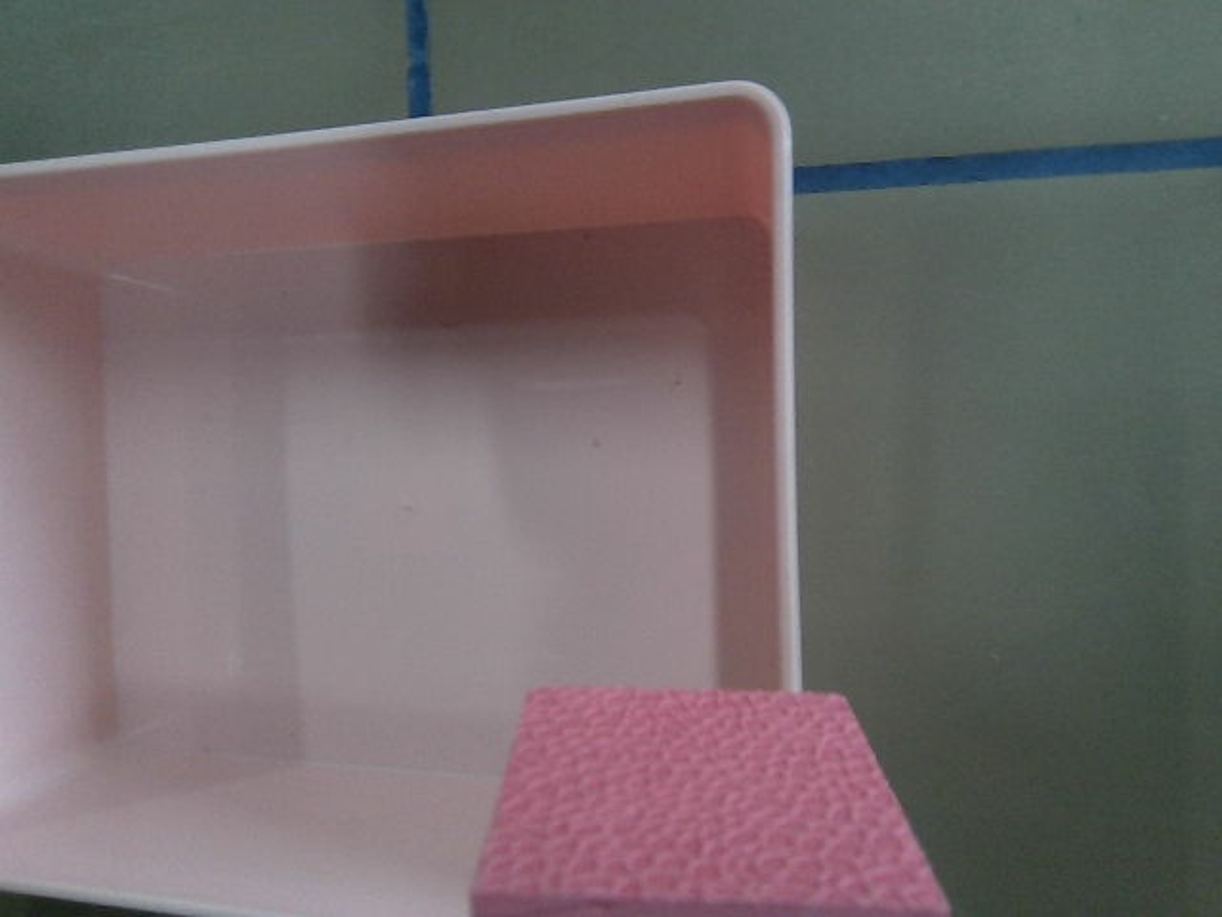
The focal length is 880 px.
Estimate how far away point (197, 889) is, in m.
0.297
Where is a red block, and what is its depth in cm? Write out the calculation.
Position in the image: (707, 805)
Endpoints: (495, 802), (898, 802)
Span in pixels = 898 - 495 = 403 px
Real span ≈ 5.1 cm
Distance = focal length × real span / span in pixels = 880 × 5.1 / 403 = 11.1 cm
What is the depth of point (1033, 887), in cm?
31.7
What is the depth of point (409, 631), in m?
0.371
